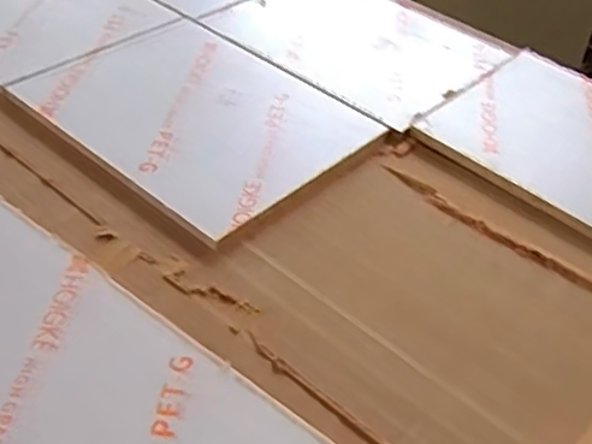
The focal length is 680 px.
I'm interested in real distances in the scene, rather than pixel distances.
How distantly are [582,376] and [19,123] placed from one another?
2.863ft

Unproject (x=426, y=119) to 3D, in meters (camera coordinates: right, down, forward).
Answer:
(0.203, -0.159, 1.046)

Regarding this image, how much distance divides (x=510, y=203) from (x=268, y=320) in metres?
0.39

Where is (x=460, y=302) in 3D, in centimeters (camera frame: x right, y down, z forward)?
(20.1, 9.8, 81.2)

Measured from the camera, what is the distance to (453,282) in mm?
834

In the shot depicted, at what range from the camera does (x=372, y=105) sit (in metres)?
1.08

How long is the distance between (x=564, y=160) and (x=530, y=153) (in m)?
0.05

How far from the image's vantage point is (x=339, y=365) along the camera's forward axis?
29.00 inches

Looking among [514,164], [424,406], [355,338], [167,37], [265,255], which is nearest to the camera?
[424,406]

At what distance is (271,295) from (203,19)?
0.65m

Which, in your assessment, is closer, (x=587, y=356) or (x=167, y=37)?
(x=587, y=356)

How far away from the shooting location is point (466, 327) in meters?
0.79

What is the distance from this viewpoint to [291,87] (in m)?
1.09

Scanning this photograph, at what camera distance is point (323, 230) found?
35.03 inches

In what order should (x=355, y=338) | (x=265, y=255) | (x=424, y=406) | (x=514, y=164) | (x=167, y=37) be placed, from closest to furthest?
1. (x=424, y=406)
2. (x=355, y=338)
3. (x=265, y=255)
4. (x=514, y=164)
5. (x=167, y=37)

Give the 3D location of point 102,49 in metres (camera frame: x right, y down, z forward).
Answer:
(-0.311, -0.279, 1.162)

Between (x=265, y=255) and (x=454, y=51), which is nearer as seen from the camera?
(x=265, y=255)

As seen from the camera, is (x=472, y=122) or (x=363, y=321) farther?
(x=472, y=122)

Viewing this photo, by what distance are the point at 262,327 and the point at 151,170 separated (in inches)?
12.18

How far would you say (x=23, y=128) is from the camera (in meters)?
1.07

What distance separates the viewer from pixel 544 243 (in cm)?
87.8

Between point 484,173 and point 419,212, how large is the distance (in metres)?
0.13

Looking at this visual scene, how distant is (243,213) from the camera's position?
88.1cm
